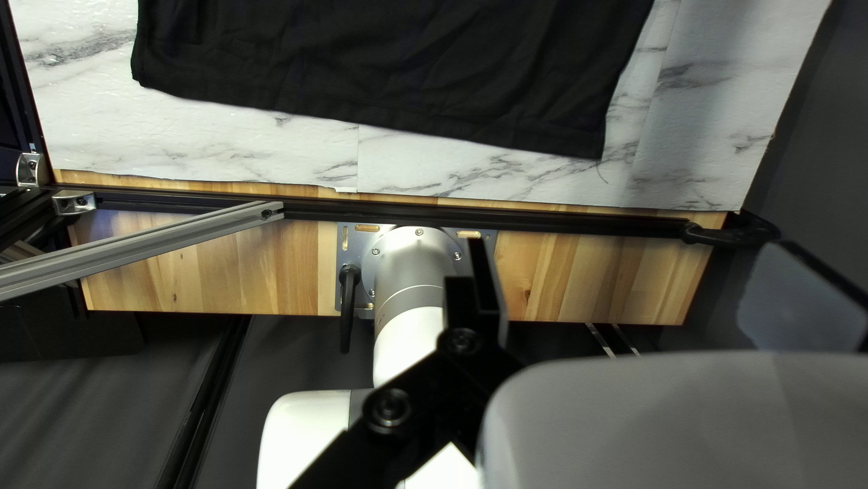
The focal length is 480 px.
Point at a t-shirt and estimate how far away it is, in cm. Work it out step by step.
Location: (489, 72)
Endpoints: (135, 79), (617, 79)
Apparent span = 617 - 135 = 482 px
Actual span ≈ 47.1 cm
Distance from the camera = focal length * actual span / apparent span = 480 * 47.1 / 482 = 46.9 cm
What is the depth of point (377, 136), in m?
0.498
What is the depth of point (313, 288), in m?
0.581
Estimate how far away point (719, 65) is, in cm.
49.6
